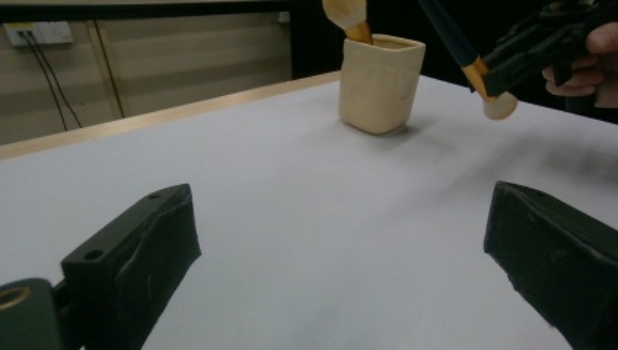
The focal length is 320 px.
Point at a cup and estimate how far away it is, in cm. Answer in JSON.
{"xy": [382, 64], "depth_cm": 36.1}
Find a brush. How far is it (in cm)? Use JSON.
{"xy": [499, 105], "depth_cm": 29.9}
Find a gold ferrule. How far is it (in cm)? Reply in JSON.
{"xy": [475, 70], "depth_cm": 28.4}
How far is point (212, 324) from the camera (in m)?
0.190
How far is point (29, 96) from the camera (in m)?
1.119
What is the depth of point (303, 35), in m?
1.392
